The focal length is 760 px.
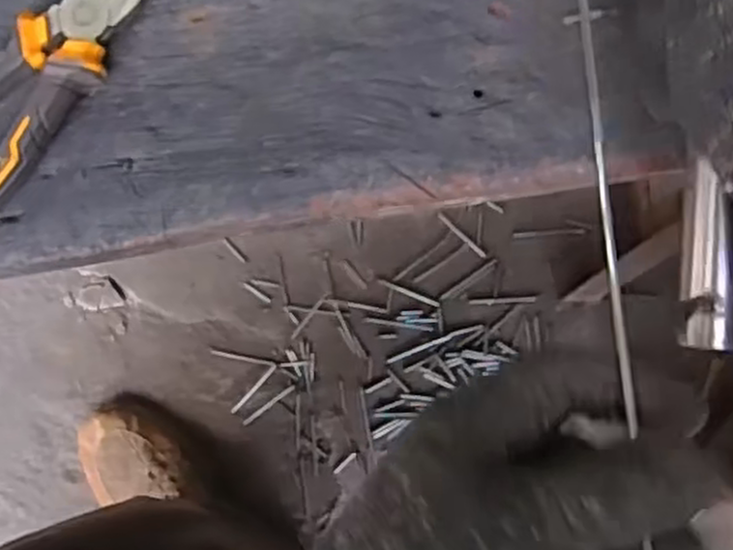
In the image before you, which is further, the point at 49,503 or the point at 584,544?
the point at 49,503

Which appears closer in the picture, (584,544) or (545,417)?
(584,544)

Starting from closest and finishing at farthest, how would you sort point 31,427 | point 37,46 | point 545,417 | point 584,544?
point 584,544 < point 545,417 < point 37,46 < point 31,427

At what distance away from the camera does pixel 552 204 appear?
765mm

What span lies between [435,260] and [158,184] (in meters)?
0.445

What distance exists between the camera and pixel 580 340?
2.461 feet

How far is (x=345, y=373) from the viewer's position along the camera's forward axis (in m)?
0.760

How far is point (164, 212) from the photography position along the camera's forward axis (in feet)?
1.186

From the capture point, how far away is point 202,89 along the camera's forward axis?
0.368 metres

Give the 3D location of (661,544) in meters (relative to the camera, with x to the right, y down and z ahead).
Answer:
(0.093, 0.086, 0.260)

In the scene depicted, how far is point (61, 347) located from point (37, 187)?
0.450m

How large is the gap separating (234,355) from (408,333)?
177mm

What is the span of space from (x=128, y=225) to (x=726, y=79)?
0.833 feet

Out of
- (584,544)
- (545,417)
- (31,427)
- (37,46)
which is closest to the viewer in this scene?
(584,544)

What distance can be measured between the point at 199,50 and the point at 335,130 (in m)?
0.079

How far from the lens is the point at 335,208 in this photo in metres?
0.366

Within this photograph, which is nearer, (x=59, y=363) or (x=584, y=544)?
(x=584, y=544)

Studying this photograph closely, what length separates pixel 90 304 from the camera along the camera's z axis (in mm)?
769

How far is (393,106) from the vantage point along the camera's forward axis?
36.5 centimetres

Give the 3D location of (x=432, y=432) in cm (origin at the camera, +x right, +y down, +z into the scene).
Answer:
(2.1, 5.4, 26.9)

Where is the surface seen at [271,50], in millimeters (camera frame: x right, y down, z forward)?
(-47, -109, 368)

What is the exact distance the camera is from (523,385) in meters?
0.278

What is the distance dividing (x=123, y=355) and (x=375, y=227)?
0.290 metres
